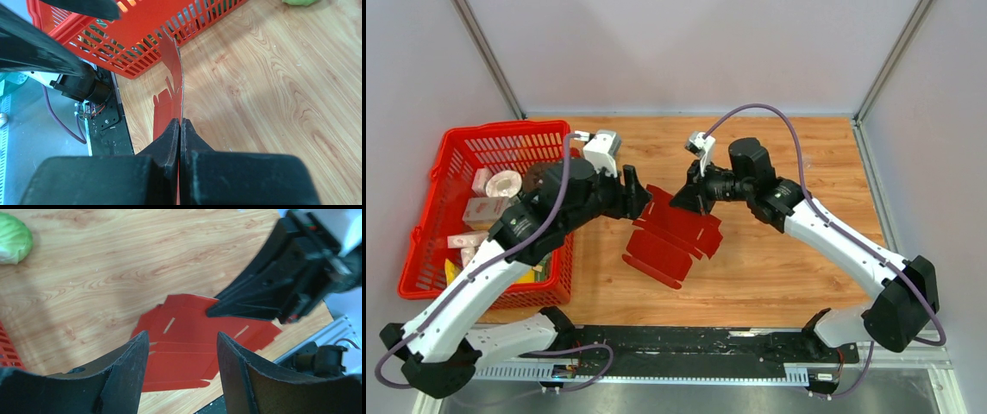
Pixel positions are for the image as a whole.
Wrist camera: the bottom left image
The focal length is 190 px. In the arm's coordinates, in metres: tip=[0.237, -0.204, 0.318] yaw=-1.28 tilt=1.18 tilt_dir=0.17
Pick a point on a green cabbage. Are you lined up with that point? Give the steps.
Green cabbage: at (12, 236)
Spot straight below the gripper: (159, 346)
Error right in the image ~ -0.265 m
Error up in the image ~ 0.202 m
Image right, in the arm's axes = (cos(yaw), sin(yaw)) = (cos(-1.28), sin(-1.28)) = (0.287, -0.958)
Image up, in the arm's axes = (-sin(yaw), cos(yaw)) = (0.958, 0.287)
Move = error right * image right + error up * image up = -0.265 * (0.287, -0.958) + 0.202 * (0.958, 0.287) = (0.117, 0.312) m
Target = tip + move = (0.237, -0.204) + (0.117, 0.312) = (0.354, 0.108) m
Length of the move = sqrt(0.117**2 + 0.312**2) = 0.333 m
Lined up (within 0.02 m)? 0.333 >= 0.02, so no
